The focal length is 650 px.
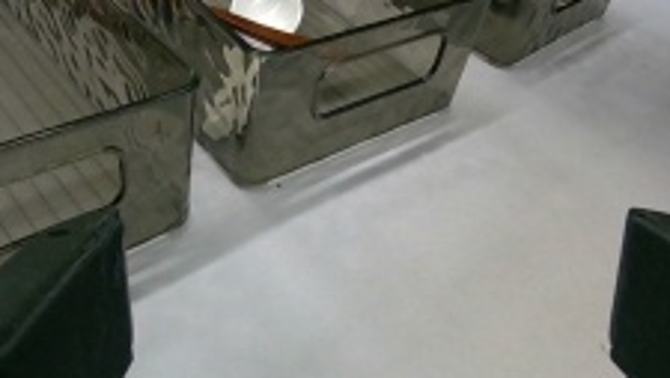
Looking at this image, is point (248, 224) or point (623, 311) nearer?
point (623, 311)

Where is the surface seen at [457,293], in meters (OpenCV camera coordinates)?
(0.054, 0.046, 0.286)

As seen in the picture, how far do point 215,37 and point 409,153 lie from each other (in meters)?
0.127

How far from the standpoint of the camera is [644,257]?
90 mm

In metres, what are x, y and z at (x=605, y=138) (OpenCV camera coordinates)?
(0.163, -0.030, 0.392)

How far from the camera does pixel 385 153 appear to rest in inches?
13.55

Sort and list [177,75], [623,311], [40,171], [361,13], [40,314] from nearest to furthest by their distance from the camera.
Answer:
[40,314] < [623,311] < [40,171] < [177,75] < [361,13]

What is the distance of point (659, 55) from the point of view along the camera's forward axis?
48.3cm

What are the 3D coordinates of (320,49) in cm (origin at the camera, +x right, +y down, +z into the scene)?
(-0.6, -5.8, 26.9)

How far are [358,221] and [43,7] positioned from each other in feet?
0.648

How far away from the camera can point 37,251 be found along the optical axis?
0.082 metres

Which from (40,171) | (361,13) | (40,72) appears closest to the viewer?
(40,171)

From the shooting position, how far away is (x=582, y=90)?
42.7 centimetres

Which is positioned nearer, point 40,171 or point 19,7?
point 40,171

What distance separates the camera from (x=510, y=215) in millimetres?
328

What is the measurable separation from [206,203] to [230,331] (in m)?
0.069

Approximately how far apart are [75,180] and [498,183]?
0.211 m

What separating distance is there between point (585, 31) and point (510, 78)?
11.2cm

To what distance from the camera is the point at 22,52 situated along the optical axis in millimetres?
349

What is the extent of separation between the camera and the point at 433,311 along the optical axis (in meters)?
0.276

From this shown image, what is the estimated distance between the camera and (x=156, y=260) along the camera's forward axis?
0.269 m

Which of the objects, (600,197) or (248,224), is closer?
(248,224)

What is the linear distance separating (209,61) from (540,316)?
18.3 cm
